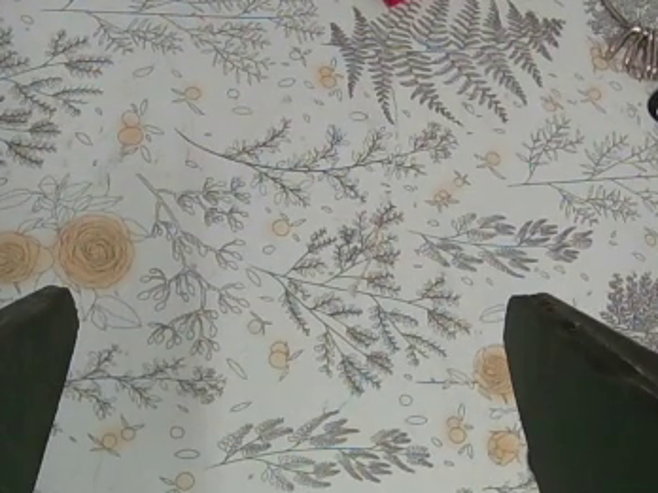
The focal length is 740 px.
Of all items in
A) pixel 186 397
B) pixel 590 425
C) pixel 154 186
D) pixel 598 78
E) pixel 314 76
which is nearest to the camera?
pixel 590 425

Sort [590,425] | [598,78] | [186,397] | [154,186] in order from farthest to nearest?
[598,78]
[154,186]
[186,397]
[590,425]

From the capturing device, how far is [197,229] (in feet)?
1.25

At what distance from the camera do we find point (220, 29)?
414 millimetres

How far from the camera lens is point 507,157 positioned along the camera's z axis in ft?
1.43

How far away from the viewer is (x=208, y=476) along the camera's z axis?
1.154 feet

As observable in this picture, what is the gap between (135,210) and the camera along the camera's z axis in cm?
37.6

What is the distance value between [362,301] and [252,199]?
0.08m

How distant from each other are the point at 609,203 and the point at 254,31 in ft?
0.77

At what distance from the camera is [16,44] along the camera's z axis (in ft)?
1.26

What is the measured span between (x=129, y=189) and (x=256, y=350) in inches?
4.17

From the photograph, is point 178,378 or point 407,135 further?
point 407,135

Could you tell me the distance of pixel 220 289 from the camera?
1.234 ft

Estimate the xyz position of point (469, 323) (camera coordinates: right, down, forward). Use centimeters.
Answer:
(7.6, 4.2, 40.3)

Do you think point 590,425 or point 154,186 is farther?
point 154,186

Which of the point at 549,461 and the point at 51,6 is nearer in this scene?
the point at 549,461

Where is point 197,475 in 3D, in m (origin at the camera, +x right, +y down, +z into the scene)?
(-0.063, 0.109, 0.351)

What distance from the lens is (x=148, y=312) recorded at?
36.5 cm

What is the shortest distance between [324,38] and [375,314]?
16.5 centimetres

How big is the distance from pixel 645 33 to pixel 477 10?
4.66 inches

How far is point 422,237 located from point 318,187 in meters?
0.06

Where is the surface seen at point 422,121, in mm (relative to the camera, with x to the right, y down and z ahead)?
(54, -73, 428)

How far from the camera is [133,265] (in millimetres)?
369
